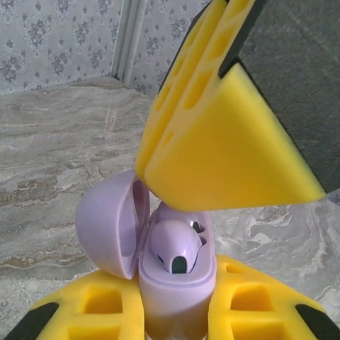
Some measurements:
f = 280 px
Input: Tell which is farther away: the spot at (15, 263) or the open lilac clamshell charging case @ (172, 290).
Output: The spot at (15, 263).
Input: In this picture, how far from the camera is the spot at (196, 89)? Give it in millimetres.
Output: 67 millimeters.
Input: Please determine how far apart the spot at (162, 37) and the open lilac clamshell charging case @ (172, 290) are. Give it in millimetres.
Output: 732 millimeters.
